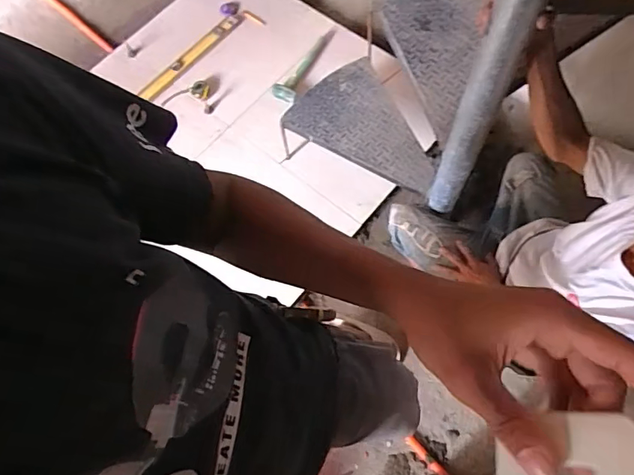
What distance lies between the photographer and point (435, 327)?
0.263 metres

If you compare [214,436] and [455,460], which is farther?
[455,460]

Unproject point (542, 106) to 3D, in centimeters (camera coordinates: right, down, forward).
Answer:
(41.2, -24.0, 87.3)

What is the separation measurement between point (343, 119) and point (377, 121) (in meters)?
0.101

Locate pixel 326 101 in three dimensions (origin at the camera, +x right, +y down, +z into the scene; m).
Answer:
(0.029, -0.418, 1.469)

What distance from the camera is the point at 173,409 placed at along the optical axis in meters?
0.300

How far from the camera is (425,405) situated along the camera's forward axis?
134.7cm

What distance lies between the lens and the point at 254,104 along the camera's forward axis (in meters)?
1.744

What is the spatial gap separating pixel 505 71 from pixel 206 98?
1212 millimetres

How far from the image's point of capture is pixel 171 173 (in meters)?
0.351

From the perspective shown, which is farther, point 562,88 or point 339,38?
point 339,38

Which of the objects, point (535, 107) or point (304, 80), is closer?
point (535, 107)

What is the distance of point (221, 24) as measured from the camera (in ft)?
6.244

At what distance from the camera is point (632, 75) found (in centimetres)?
125.8

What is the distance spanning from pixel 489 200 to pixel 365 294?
4.160 ft

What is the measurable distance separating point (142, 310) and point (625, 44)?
4.594 ft

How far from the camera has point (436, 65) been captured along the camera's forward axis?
3.951 feet

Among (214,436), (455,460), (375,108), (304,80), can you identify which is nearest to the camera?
(214,436)

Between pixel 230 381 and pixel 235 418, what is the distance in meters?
0.030

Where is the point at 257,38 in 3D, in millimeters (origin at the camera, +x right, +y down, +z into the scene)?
(-234, -782, 1871)

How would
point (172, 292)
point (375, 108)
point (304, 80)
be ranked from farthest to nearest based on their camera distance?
point (304, 80) > point (375, 108) > point (172, 292)

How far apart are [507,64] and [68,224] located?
2.478 feet

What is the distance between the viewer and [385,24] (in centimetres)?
126.6
